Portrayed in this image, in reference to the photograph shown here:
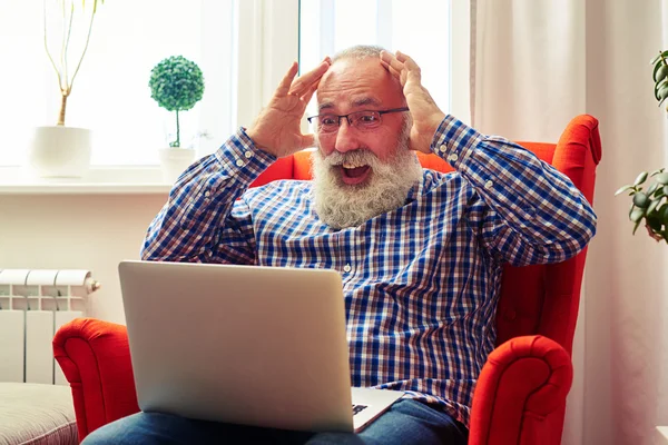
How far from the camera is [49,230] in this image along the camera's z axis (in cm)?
245

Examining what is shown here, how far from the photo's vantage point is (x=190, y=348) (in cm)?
109

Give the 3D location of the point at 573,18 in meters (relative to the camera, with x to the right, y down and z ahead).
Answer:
(0.63, -0.53, 1.98)

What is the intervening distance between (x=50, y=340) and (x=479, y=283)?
1.37 metres

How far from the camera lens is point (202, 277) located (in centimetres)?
105

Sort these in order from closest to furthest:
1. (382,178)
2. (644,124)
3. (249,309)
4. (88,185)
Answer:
1. (249,309)
2. (382,178)
3. (644,124)
4. (88,185)

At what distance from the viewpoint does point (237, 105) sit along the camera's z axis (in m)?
2.38

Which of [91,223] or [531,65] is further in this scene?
[91,223]

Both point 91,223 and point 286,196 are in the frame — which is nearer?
point 286,196

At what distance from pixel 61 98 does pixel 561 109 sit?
154 cm

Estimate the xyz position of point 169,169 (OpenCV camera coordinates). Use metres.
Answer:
(-0.52, -0.17, 2.39)

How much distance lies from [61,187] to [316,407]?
1576 millimetres

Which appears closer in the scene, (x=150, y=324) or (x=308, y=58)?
(x=150, y=324)

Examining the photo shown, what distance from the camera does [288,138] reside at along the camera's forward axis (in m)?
1.72

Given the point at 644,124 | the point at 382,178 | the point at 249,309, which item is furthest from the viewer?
the point at 644,124

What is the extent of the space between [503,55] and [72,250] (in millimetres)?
1465

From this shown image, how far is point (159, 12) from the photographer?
2572 millimetres

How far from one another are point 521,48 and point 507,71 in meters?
0.07

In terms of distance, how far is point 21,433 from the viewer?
155 centimetres

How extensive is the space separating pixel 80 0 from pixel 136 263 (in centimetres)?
166

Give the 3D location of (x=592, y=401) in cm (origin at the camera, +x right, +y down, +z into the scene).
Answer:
(70, 49, 206)

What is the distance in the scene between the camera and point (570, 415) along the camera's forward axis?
6.61 feet

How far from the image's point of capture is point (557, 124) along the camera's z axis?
2.00 metres
